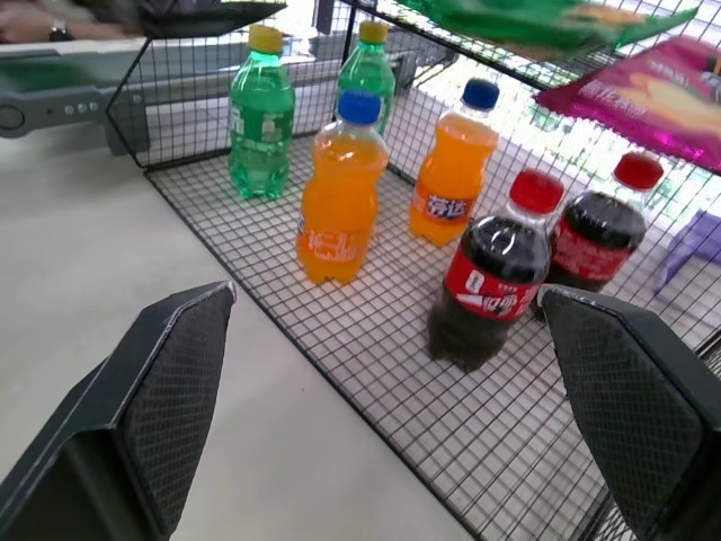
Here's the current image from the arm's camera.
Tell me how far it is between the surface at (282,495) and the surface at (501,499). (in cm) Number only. 13.5
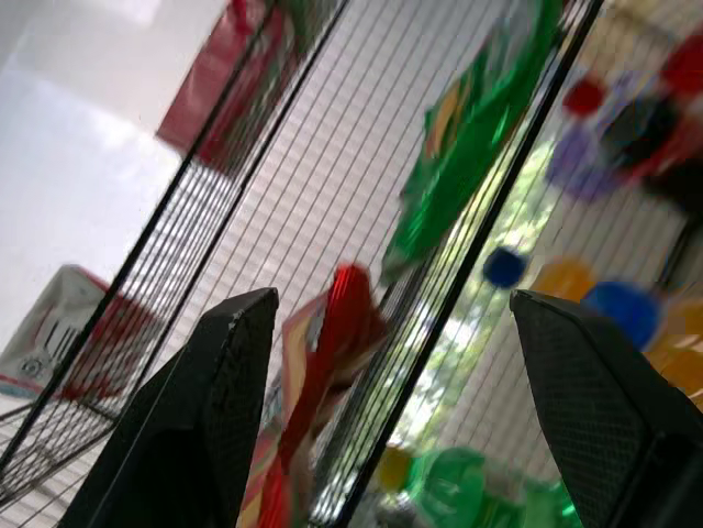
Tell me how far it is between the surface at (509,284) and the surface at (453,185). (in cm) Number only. 17.2
